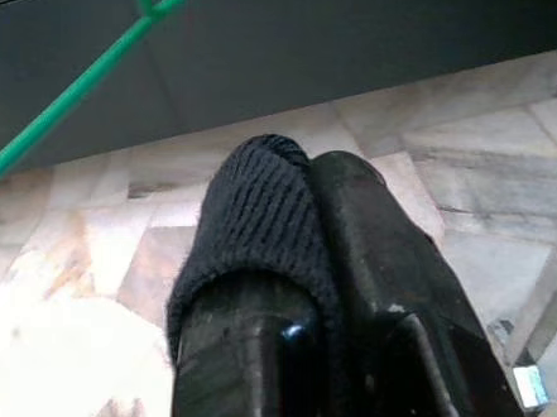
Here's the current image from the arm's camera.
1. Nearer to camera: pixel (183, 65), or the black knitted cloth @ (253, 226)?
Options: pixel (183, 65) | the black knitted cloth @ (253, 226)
the black knitted cloth @ (253, 226)
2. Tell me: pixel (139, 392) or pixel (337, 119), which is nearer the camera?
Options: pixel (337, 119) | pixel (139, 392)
pixel (139, 392)
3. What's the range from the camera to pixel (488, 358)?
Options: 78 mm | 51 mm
78 mm
